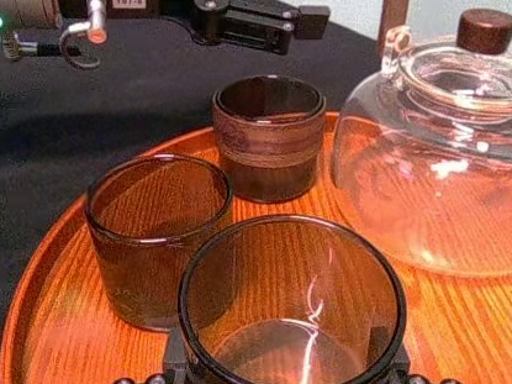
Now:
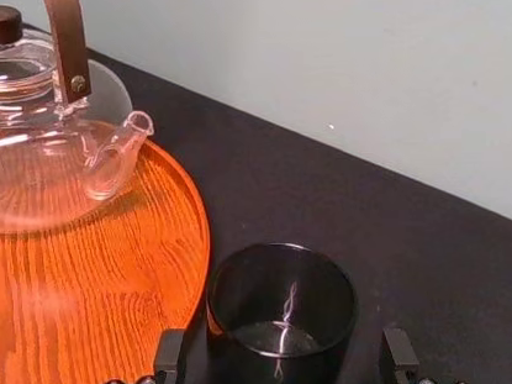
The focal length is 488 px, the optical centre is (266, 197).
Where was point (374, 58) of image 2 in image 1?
out of view
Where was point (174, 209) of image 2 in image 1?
out of view
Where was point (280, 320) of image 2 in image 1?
out of view
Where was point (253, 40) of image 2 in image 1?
out of view
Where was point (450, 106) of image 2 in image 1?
out of view
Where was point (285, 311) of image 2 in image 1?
out of view
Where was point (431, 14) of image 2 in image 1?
out of view
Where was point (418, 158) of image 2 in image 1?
out of view
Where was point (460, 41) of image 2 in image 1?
out of view
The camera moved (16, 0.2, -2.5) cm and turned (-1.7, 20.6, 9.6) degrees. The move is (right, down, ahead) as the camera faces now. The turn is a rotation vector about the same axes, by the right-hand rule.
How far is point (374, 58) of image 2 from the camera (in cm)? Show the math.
In image 1: out of view, so can't triangulate
Depth by eye: about 37.9 cm
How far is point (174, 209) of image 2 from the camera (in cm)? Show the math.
In image 1: out of view, so can't triangulate
Depth by eye: about 33.6 cm
